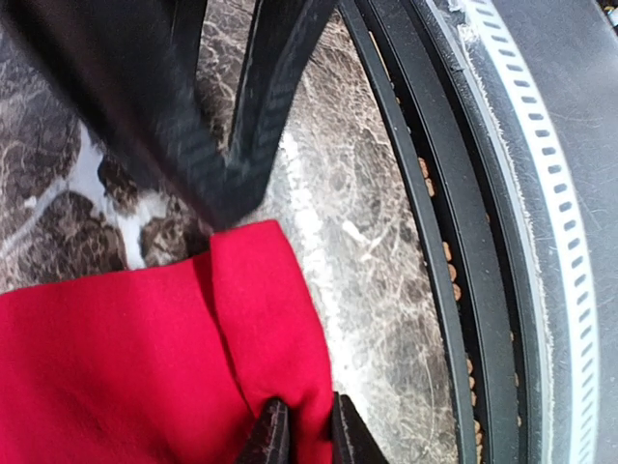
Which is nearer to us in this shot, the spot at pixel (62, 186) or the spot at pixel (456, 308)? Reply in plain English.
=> From the camera's viewpoint, the closer of the spot at pixel (62, 186) and the spot at pixel (456, 308) is the spot at pixel (62, 186).
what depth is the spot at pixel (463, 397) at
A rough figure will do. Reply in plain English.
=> Seen from the camera, the spot at pixel (463, 397) lies at a depth of 12 centimetres.
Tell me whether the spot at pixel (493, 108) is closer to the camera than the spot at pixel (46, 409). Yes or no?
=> No.
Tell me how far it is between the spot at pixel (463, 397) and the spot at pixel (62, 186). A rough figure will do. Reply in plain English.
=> Going straight from the spot at pixel (463, 397) to the spot at pixel (62, 186) covers 17 centimetres.
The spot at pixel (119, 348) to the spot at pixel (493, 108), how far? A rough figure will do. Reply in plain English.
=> Measured in 3D, the distance from the spot at pixel (119, 348) to the spot at pixel (493, 108) is 19 centimetres.
